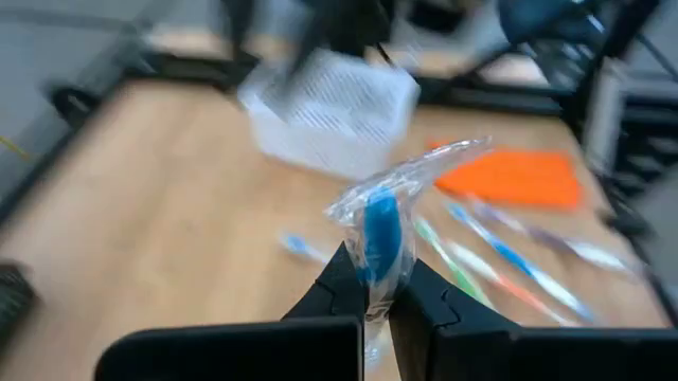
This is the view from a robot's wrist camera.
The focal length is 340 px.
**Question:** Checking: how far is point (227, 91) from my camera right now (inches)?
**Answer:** Approx. 21.7 inches

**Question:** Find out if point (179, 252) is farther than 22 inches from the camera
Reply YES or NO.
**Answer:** NO

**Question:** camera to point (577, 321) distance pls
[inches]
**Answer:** Approx. 13.5 inches

